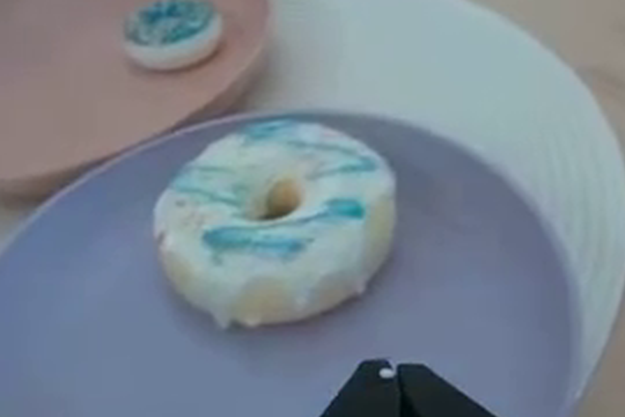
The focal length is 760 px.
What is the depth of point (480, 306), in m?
0.235
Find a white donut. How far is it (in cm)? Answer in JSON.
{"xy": [297, 258], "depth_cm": 22.9}
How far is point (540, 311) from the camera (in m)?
0.223
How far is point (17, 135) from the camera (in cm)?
34.5
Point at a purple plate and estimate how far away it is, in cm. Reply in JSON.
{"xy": [116, 415], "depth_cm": 23.2}
